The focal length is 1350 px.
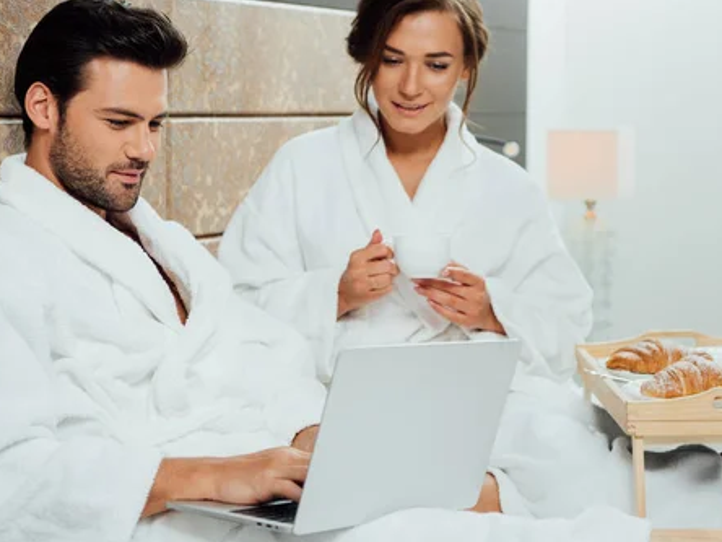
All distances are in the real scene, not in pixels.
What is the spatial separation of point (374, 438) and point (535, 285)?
1140 mm

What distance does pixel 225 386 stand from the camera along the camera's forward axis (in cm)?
230

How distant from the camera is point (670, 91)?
5.23 m

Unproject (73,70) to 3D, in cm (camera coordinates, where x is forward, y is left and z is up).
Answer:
(214, 46, 32)

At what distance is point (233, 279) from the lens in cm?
285

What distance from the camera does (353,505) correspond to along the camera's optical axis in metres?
1.87

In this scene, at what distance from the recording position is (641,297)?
5.36m

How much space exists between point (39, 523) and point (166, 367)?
0.39 metres

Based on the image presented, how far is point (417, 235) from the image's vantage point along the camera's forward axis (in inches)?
97.8

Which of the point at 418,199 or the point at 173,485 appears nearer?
the point at 173,485

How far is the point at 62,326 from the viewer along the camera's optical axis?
203cm

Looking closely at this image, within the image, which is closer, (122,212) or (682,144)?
(122,212)

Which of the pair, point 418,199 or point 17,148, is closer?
point 17,148

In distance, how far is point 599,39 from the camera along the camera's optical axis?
536 centimetres

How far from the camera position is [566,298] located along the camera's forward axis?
114 inches

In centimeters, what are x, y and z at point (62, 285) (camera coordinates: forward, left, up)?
(207, 46, -2)

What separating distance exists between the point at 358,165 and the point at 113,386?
98cm

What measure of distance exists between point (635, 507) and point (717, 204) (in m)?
3.00

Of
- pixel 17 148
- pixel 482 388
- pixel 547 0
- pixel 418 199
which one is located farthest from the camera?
pixel 547 0

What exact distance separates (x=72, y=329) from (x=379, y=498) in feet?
1.78

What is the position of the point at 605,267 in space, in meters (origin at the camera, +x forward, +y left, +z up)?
(5.16, -0.93, 0.01)

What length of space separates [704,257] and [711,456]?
2856 millimetres

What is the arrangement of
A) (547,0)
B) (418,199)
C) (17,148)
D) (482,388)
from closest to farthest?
(482,388), (17,148), (418,199), (547,0)
